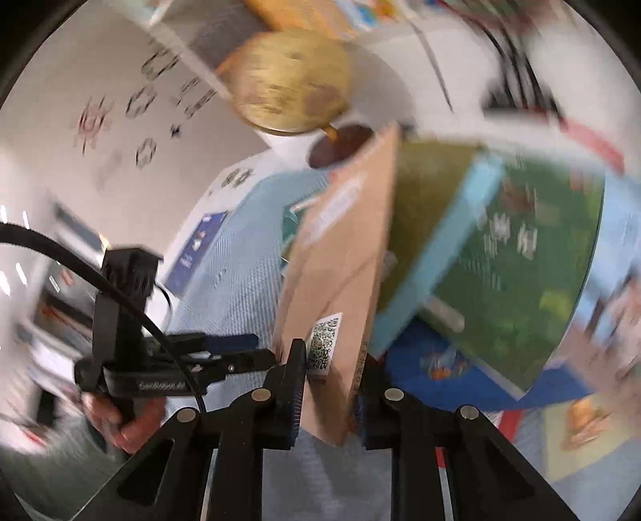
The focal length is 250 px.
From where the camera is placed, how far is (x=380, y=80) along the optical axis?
0.333 m

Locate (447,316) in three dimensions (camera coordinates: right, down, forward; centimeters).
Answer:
(8.4, 2.2, 15.3)

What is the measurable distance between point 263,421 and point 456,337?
13.0 centimetres

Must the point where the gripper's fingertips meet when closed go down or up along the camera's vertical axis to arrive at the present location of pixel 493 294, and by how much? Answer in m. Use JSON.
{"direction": "up", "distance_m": 0.029}

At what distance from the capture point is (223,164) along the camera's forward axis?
1564mm

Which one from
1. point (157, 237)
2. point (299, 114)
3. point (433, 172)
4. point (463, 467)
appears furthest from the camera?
point (157, 237)

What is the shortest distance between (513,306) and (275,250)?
284mm

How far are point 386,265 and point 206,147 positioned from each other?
5.969ft

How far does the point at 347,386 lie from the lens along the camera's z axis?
3.70 inches

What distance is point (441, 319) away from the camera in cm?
15.4

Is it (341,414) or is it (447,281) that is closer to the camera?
(341,414)

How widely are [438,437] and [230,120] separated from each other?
6.890ft

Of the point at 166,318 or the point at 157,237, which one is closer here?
the point at 166,318

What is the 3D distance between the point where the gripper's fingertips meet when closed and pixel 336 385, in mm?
29

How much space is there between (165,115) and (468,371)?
1971mm

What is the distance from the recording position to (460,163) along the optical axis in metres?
0.196

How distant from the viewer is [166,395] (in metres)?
0.126

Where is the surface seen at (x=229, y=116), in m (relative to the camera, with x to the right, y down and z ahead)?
(-0.729, -1.308, 1.493)

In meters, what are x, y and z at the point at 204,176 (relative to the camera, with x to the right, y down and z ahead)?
(-0.842, -0.763, 1.484)

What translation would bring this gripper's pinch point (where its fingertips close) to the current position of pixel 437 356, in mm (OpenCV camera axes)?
(78, 14, 25)

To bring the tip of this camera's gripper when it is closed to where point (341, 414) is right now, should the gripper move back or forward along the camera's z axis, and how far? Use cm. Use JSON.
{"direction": "back", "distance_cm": 3.8}

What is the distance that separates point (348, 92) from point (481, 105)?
23.2 centimetres

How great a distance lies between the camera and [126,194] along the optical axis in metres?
1.116

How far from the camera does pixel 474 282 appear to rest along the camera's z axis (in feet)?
0.500

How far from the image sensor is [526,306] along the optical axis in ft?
0.404

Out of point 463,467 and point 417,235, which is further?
point 417,235

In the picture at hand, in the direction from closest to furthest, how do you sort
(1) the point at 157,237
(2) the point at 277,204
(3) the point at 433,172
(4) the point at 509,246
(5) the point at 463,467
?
(5) the point at 463,467 < (4) the point at 509,246 < (3) the point at 433,172 < (2) the point at 277,204 < (1) the point at 157,237
